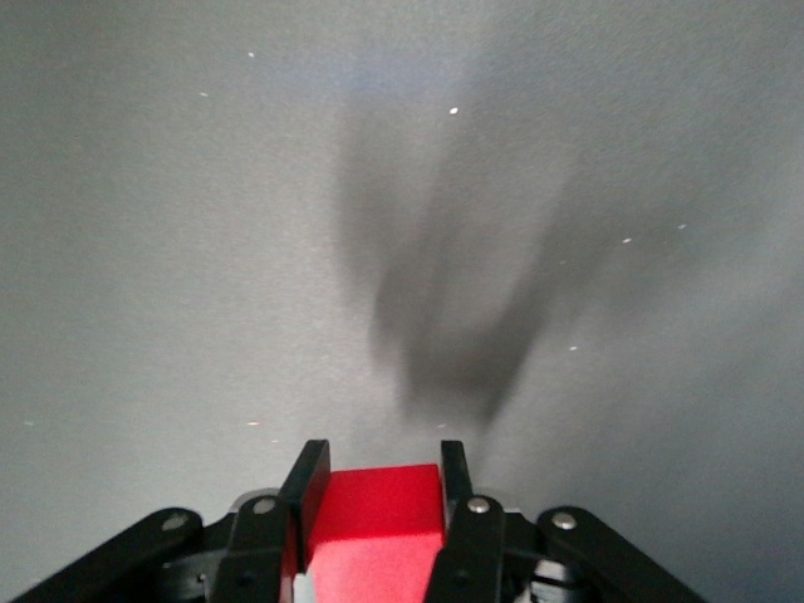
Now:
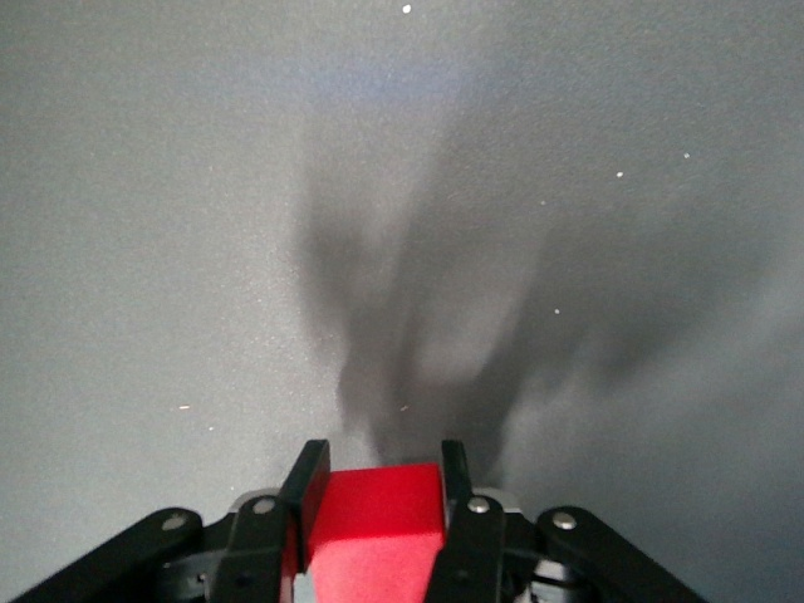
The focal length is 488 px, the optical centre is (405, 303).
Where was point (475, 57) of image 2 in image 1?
[508, 149]
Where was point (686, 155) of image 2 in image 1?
[681, 226]
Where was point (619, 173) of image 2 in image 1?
[626, 241]
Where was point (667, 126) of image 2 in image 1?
[665, 204]
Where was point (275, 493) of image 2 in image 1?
on the gripper
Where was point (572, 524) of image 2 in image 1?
on the gripper
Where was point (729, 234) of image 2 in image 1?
[716, 289]
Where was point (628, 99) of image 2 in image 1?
[633, 183]
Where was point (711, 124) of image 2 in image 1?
[701, 203]
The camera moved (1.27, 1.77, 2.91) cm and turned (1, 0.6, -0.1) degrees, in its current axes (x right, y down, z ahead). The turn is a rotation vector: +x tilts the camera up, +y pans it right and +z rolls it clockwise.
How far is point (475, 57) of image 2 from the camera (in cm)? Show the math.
Same point in image 1: (508, 149)
Lens distortion: small
Without the rotation = (508, 149) rotated by (-1, -0.6, 0.1) degrees = (502, 159)
Shift in y = 159 - 57 = 102 px
Pixels from centre = 159 - 303 = -144 px
Depth = (focal length * move down - pixels from centre * move ahead) / shift = (488 * 1.77 - (-144) * 2.91) / 102 = (863.76 - (-419.04)) / 102 = 1282.8 / 102 = 12.6 cm
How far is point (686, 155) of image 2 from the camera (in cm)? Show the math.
Same point in image 1: (681, 226)
Lens distortion: small
Without the rotation = (681, 226) rotated by (-1, -0.6, 0.1) degrees = (674, 236)
Shift in y = 236 - 155 = 81 px
Pixels from centre = 236 - 303 = -67 px
Depth = (focal length * move down - pixels from centre * move ahead) / shift = (488 * 1.77 - (-67) * 2.91) / 81 = (863.76 - (-194.97)) / 81 = 1058.73 / 81 = 13.1 cm
